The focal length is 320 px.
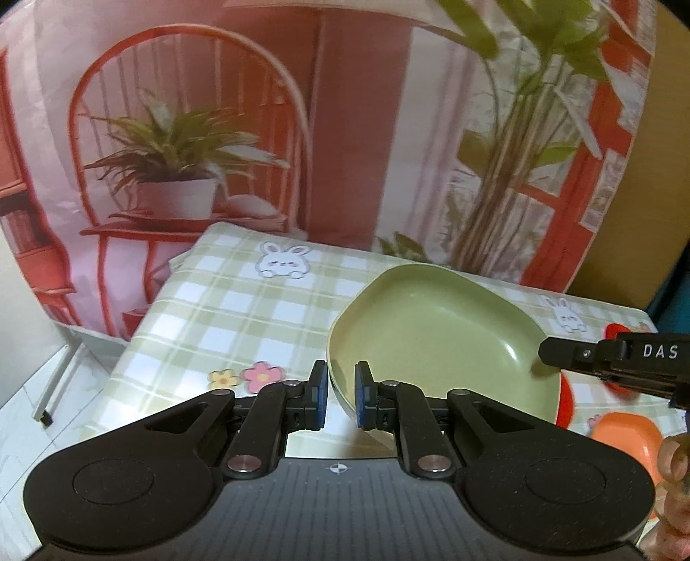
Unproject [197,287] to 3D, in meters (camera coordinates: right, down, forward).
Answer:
(-0.174, -0.003, 0.364)

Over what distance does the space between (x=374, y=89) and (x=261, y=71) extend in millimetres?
135

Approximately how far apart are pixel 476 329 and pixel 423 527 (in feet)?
0.66

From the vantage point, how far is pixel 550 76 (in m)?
0.27

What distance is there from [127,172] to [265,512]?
19.86 inches

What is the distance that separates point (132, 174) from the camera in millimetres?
387

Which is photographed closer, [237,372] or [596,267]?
[237,372]

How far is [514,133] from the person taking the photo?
0.34 m

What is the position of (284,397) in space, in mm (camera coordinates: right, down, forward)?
(-17, 33, 93)

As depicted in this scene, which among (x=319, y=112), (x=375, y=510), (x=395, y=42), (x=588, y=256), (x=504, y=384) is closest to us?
(x=375, y=510)

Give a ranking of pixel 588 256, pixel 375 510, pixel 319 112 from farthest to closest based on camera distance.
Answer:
1. pixel 588 256
2. pixel 319 112
3. pixel 375 510

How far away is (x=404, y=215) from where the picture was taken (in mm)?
466

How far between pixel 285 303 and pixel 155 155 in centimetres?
28.6

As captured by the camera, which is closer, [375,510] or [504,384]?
[375,510]

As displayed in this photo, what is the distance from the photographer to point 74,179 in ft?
1.20

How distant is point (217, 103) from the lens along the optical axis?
1.085 feet

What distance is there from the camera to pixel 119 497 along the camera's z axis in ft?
0.13

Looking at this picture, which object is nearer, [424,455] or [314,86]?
[424,455]

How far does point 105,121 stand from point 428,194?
1.577ft

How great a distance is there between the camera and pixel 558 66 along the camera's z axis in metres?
0.26

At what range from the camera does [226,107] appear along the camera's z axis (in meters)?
0.34

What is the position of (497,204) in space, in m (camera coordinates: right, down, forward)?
(0.231, -0.125, 0.424)

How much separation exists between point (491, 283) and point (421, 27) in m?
0.38
